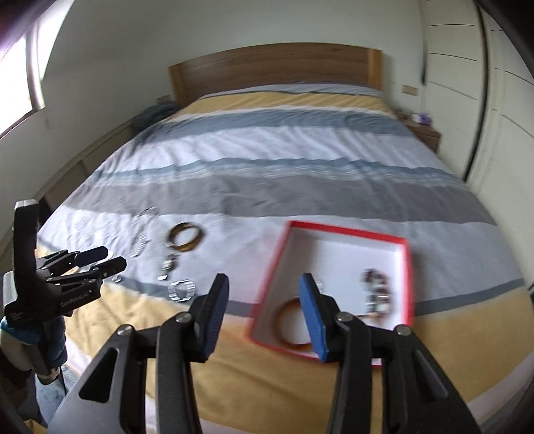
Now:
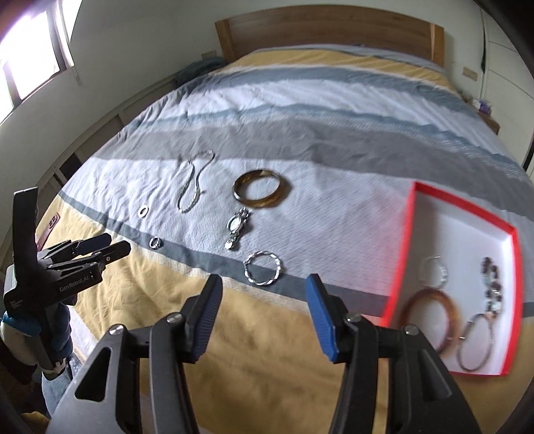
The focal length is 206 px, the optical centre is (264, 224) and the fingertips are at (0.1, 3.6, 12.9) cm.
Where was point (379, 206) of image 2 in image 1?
[266, 242]
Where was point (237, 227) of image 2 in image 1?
[168, 265]
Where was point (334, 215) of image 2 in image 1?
[232, 252]
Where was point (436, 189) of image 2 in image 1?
[311, 222]
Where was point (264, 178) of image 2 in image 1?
[187, 228]
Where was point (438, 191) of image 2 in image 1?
[313, 224]
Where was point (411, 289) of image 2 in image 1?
[279, 300]
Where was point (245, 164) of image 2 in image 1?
[176, 218]
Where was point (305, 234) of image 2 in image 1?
[211, 267]
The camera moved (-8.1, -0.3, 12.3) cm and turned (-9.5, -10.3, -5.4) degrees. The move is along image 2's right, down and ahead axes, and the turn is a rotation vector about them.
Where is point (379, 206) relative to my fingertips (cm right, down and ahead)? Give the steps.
Match in image 1: (266, 242)
Lens distortion: too large to triangulate
Depth ≈ 23.8 cm
Right of the camera ≈ 15.0 cm
Down from the camera ≈ -2.4 cm
From the fingertips = (right, down, depth) - fingertips = (15.0, -2.4, 23.8) - (0.1, 3.6, 12.9) = (14.9, -6.0, 10.9) cm
Would the fingertips close on that exact spot? no
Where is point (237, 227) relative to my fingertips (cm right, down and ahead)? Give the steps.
Match in image 1: (168, 265)
Lens distortion: too large to triangulate
Depth ≈ 25.3 cm
Right of the camera = (x - centre x) · depth / focal length = (237 - 264) · 25.3 / 206 = -3.3 cm
Down from the camera = (y - centre y) · depth / focal length = (227 - 224) · 25.3 / 206 = 0.4 cm
From the fingertips = (right, down, depth) - fingertips = (-3.3, 0.4, 25.3) - (0.1, 3.6, 12.9) = (-3.4, -3.2, 12.4) cm
Would the fingertips close on that exact spot? no
